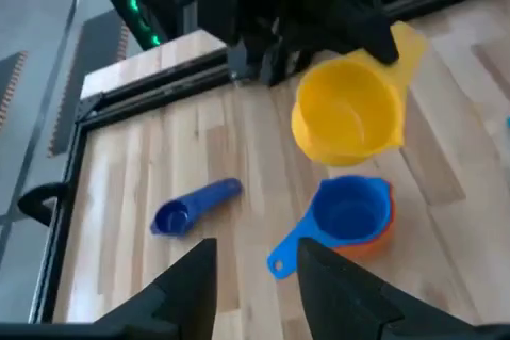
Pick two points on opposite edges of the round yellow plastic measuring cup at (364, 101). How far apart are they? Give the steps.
Real span: about 9.0 cm
Endpoints: (295, 139), (411, 77)
Span in pixels = sqrt((411 - 295)^2 + (139 - 77)^2) = 132 px
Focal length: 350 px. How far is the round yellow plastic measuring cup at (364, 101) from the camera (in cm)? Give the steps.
Depth = focal length * real span / span in pixels = 350 * 9.0 / 132 = 23.9 cm
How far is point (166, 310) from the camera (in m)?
0.06
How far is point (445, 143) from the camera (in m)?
0.41
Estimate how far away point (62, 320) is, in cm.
47.4
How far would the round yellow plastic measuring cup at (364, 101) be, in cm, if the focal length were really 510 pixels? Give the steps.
Depth = focal length * real span / span in pixels = 510 * 9.0 / 132 = 34.8 cm
